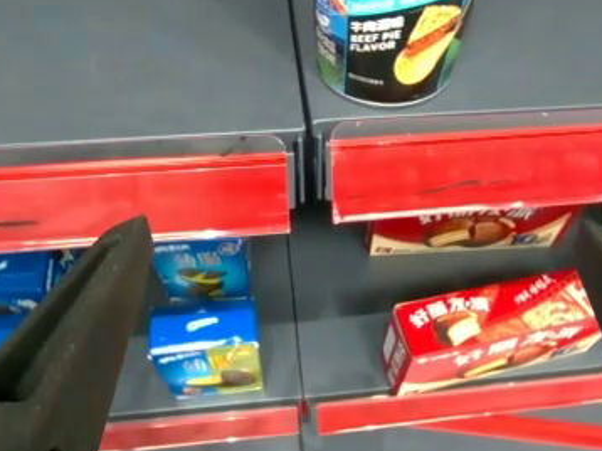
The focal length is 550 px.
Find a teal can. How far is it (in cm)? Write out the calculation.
Location: (399, 19)
Endpoints: (315, 28), (461, 28)
Size in pixels = 461 - 315 = 146 px
Actual size ≈ 6.1 cm
Depth = focal length · actual size / size in pixels = 550 · 6.1 / 146 = 23.0 cm
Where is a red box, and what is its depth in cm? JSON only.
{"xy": [490, 330], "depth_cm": 52.4}
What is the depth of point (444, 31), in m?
0.22
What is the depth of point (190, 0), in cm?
29.0
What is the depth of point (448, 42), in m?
0.23
